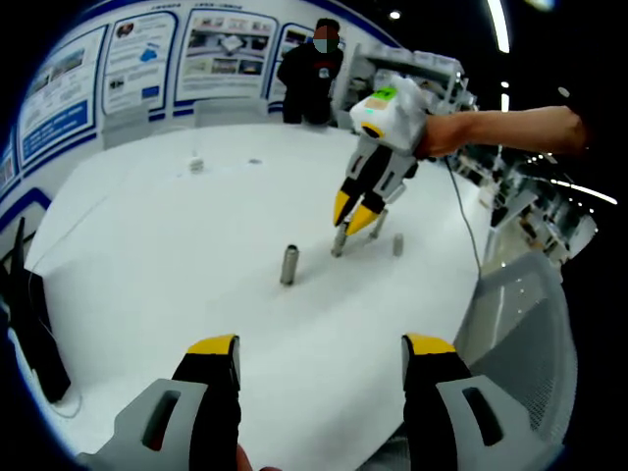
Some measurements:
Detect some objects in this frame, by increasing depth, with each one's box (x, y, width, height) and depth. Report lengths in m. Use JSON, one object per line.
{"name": "metal cylinder", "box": [280, 244, 19, 42], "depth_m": 0.234}
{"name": "metal cylinder", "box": [332, 222, 16, 36], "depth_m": 0.291}
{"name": "metal cylinder", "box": [392, 234, 12, 23], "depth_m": 0.355}
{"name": "small white object", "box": [188, 158, 16, 16], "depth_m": 0.398}
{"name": "gray mesh chair", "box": [194, 98, 75, 30], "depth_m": 0.829}

